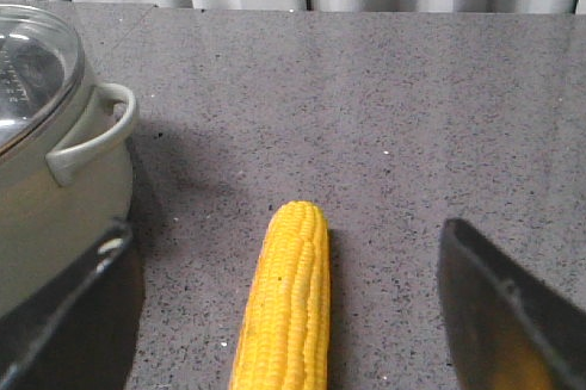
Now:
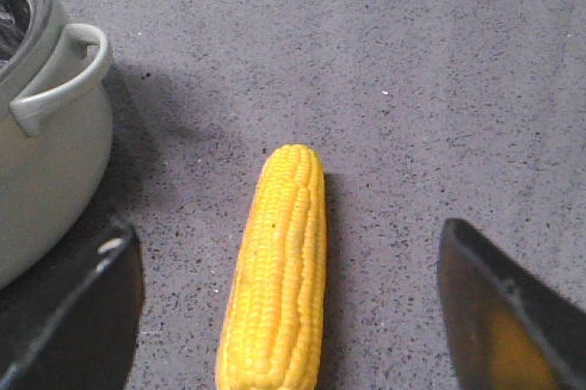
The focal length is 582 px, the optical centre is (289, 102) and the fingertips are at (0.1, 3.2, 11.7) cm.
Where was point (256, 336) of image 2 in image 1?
[262, 385]
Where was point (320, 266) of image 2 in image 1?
[324, 319]
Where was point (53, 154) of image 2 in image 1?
[79, 205]
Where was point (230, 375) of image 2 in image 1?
out of view
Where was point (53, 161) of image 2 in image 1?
[79, 212]
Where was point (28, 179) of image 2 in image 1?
[56, 228]
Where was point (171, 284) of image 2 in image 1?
[180, 337]
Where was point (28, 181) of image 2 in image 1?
[56, 230]
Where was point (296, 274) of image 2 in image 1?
[301, 325]
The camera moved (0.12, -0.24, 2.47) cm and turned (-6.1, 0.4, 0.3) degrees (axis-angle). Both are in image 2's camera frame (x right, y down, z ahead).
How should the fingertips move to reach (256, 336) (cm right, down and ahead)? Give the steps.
In image 1: (262, 385)
Lens distortion: small
Corrected for the turn = (262, 385) rotated by (6.1, -0.4, -0.3) degrees = (260, 312)
Disparity in y = 312 - 336 = -24 px
Pixels from centre = 312 - 102 = 210 px
Depth = (focal length · move down - pixels from centre · move ahead) / disparity = (582 · (-0.24) - 210 · 2.47) / (-24) = (-139.68 - 518.7) / (-24) = -658.38 / (-24) = 27.4 cm
Right of the camera = (x - centre x) · depth / focal length = (256 - 289) · 27.4 / 582 = -1.6 cm
Down from the camera = (y - centre y) · depth / focal length = (336 - 102) · 27.4 / 582 = 11.0 cm
From the fingertips = (right, down, depth) - fingertips = (-1.6, 11.0, 27.4) - (0.1, 3.2, 11.7) = (-1.7, 7.8, 15.7) cm
Between the fingers? no
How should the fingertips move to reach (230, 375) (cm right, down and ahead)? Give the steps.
In image 1: out of view, so can't triangulate
Depth by eye ≈ 26.4 cm
Right of the camera = (x - centre x) · depth / focal length = (230 - 289) · 26.4 / 582 = -2.7 cm
Down from the camera = (y - centre y) · depth / focal length = (375 - 102) · 26.4 / 582 = 12.4 cm
From the fingertips = (right, down, depth) - fingertips = (-2.7, 12.4, 26.4) - (0.1, 3.2, 11.7) = (-2.8, 9.2, 14.7) cm
Between the fingers? no
